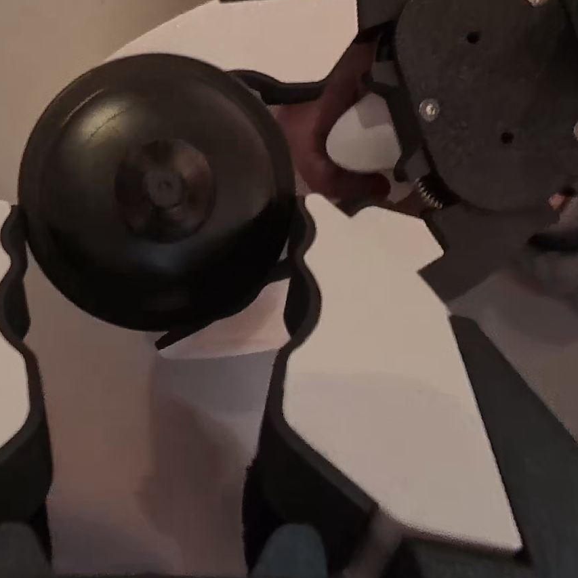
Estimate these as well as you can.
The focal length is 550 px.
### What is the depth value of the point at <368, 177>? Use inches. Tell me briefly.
Seen from the camera, the point at <368, 177> lies at a depth of 8.6 inches.

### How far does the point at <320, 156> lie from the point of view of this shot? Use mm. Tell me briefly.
The estimated depth of the point at <320, 156> from the camera is 216 millimetres.

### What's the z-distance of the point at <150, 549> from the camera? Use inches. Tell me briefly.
The camera sees the point at <150, 549> at a depth of 13.3 inches.

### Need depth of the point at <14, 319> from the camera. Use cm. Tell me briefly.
The estimated depth of the point at <14, 319> from the camera is 9.1 centimetres.

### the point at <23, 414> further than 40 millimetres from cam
Yes

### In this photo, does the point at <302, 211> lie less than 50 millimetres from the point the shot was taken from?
No

